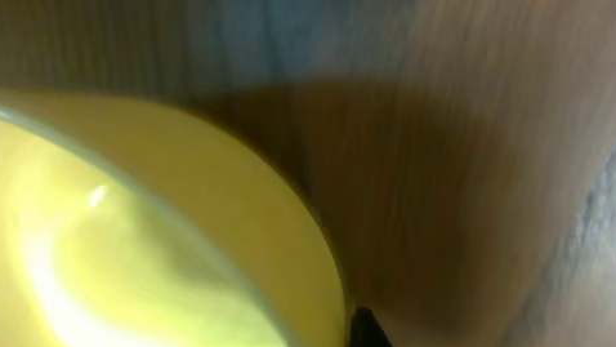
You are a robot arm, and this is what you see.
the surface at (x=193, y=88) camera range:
10.8 cm
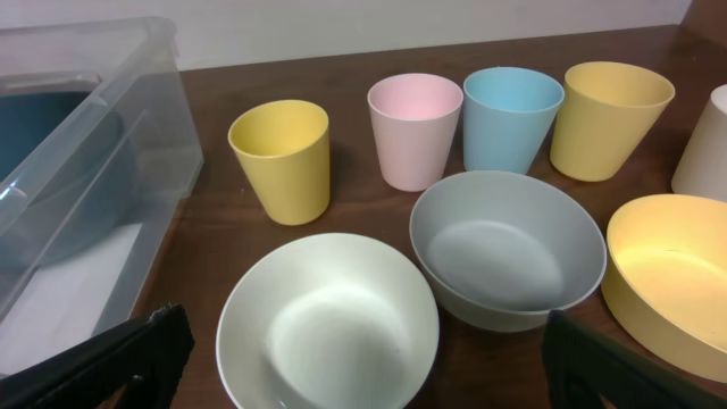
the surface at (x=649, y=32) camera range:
56.2 cm
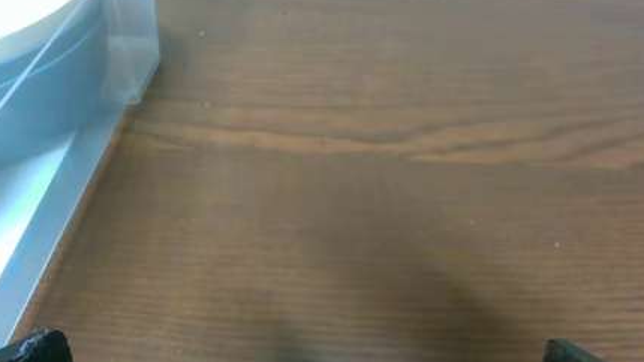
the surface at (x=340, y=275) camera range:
25.5 cm
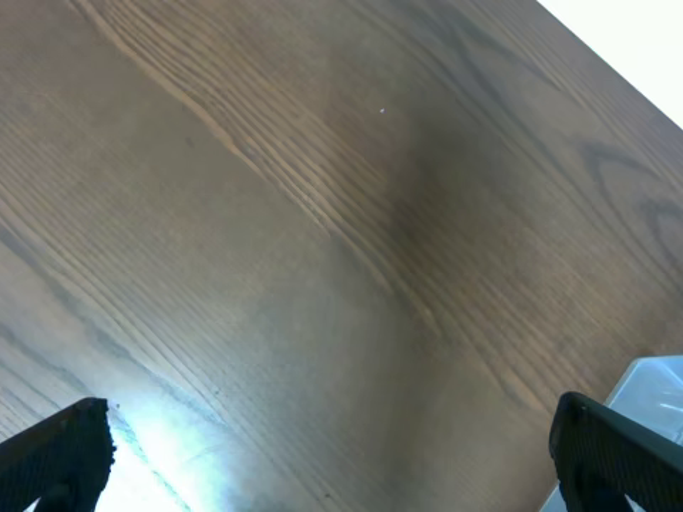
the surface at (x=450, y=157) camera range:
46.0 cm
